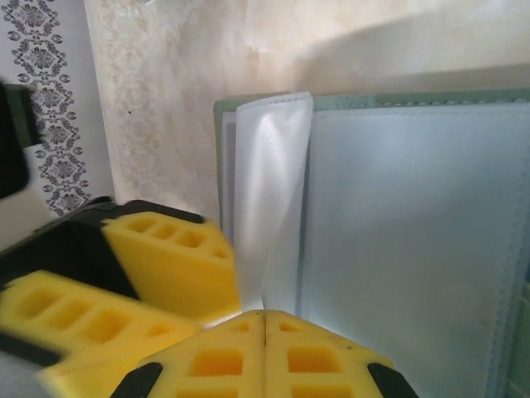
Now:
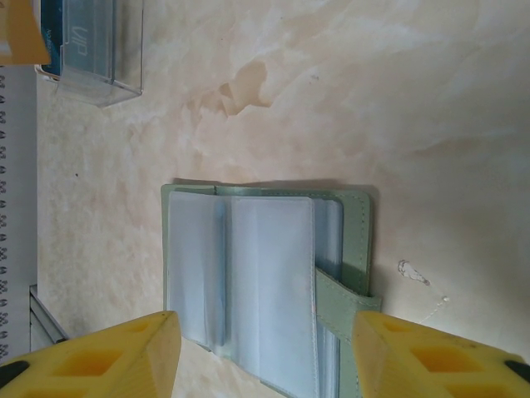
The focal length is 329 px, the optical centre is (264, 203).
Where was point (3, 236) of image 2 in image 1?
[86, 182]
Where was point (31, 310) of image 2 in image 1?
hidden
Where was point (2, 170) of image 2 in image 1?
[73, 115]
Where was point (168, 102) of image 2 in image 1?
out of view
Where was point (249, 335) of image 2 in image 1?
hidden
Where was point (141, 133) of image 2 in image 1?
[180, 41]
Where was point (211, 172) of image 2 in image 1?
[274, 78]
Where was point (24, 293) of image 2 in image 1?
hidden
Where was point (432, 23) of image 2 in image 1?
out of view
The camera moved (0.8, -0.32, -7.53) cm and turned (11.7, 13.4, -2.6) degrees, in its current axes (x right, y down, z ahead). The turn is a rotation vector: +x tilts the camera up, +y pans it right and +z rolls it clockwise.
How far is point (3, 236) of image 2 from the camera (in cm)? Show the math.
Same point in image 1: (86, 182)
Lens distortion: small
Corrected for the turn = (86, 182) rotated by (-11.7, -13.4, 2.6) degrees = (-32, 241)
Disparity in x = -32 - 3 = -35 px
Pixels from centre = -32 - 264 = -296 px
Depth = (focal length * move right - pixels from centre * move ahead) / disparity = (329 * 0.8 - (-296) * (-7.53)) / (-35) = (263.2 - 2228.88) / (-35) = -1965.68 / (-35) = 56.2 cm
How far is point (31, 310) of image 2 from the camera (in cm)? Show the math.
Same point in image 1: hidden, so can't triangulate
Depth by eye ~ 60.1 cm
